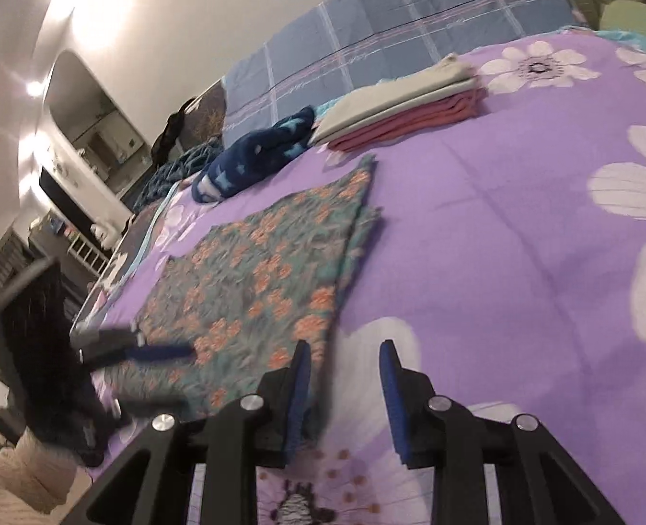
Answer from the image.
range to the blue checked pillow at (389, 31) (cm): 76
range to the point at (421, 60) (cm): 74
range to the purple flowered bedspread at (557, 207) (cm): 13
